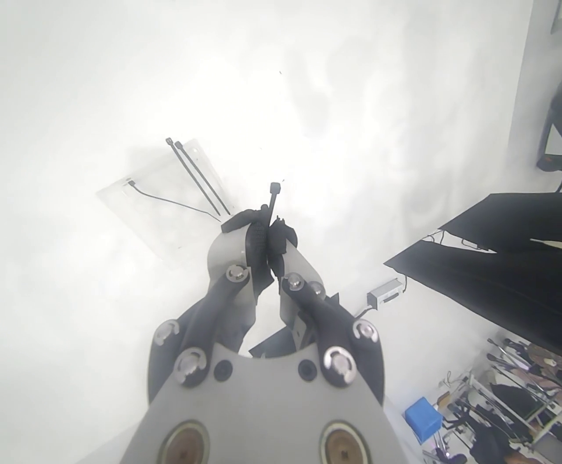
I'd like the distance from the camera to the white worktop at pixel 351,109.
9.9 in
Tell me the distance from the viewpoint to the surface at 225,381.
2.3 in
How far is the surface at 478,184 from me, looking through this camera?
15.2 in
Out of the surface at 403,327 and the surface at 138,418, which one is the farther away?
the surface at 403,327
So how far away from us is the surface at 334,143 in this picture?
10.2 in
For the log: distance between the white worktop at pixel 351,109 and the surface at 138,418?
20.8 in
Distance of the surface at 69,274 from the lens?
8.1 in
